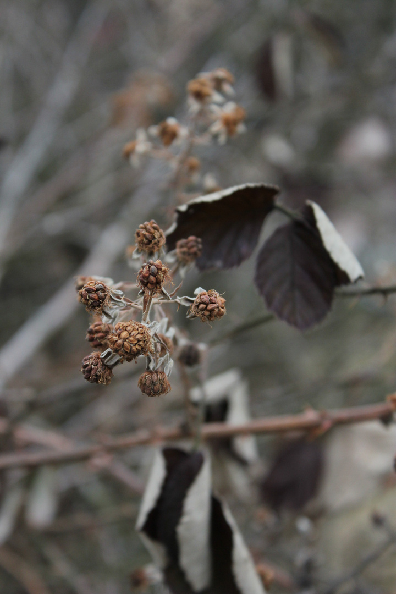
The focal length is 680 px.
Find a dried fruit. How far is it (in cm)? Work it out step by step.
Pixel: (131, 340)
Endpoints: (108, 339), (152, 341)
Size in pixels = √((152 - 108)² + (341 - 339)²) = 44 px
Actual size ≈ 1.0 cm
Depth = focal length · actual size / size in pixels = 680 · 1.0 / 44 = 15.5 cm
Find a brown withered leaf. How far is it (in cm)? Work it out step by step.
Pixel: (304, 268)
Endpoints: (286, 320), (322, 210)
Size in pixels = √((322 - 286)² + (320 - 210)²) = 116 px
Actual size ≈ 3.4 cm
Depth = focal length · actual size / size in pixels = 680 · 3.4 / 116 = 19.9 cm
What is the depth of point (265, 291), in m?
0.199
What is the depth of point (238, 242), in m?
0.201
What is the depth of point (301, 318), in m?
0.196
